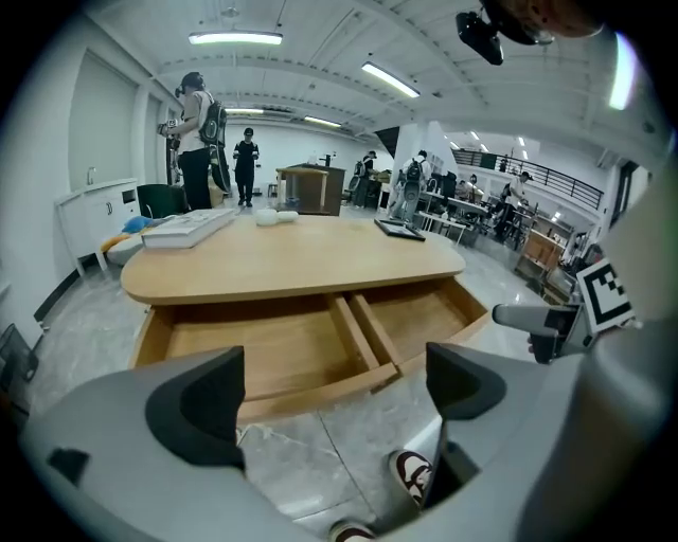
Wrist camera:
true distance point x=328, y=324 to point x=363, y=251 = 19.0 centimetres
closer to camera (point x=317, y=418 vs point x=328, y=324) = point x=328, y=324
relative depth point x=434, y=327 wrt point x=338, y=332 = 4.9 centimetres
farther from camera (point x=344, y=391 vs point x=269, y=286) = point x=269, y=286
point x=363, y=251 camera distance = 38.7 centimetres
